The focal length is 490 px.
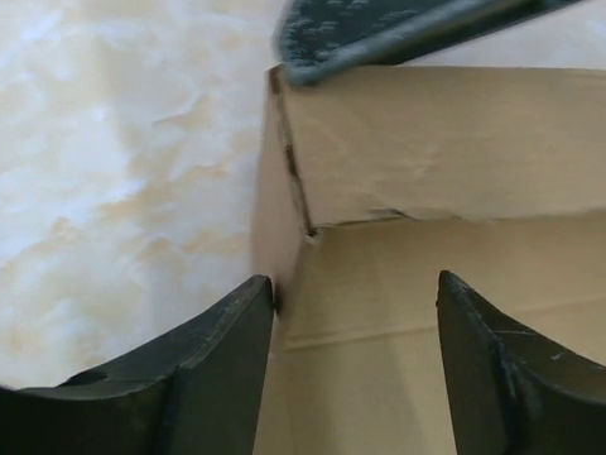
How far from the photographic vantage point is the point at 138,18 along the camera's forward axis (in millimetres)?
239

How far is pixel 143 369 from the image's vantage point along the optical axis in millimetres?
81

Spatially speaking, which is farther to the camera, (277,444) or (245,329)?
(277,444)

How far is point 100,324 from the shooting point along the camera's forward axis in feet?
0.612

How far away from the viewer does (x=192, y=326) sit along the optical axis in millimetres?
104

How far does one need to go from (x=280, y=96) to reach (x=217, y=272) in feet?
0.309

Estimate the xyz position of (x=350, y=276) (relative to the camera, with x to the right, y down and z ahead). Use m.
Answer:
(0.020, 0.020, 0.207)

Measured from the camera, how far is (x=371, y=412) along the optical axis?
0.188m

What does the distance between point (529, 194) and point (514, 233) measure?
10.9 centimetres

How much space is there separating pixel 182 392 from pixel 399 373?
0.444ft

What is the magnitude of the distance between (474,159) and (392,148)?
0.023 metres

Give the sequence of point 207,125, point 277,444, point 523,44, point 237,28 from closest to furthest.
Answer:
point 277,444
point 207,125
point 237,28
point 523,44

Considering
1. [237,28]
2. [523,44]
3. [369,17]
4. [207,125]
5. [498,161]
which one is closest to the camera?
[369,17]

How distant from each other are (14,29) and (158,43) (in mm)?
60

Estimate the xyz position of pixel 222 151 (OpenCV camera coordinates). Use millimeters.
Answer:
(-35, -33, 220)

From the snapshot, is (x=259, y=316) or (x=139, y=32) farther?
(x=139, y=32)

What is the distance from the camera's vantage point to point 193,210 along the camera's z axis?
0.208 m

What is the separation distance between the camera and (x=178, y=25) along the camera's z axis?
9.48 inches

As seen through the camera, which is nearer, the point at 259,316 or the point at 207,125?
the point at 259,316

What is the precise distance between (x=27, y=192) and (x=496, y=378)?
0.614 ft

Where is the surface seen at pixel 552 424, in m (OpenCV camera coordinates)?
(0.031, 0.025, 0.059)

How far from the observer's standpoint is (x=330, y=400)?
0.187 meters

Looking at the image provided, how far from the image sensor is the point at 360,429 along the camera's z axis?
0.185 meters
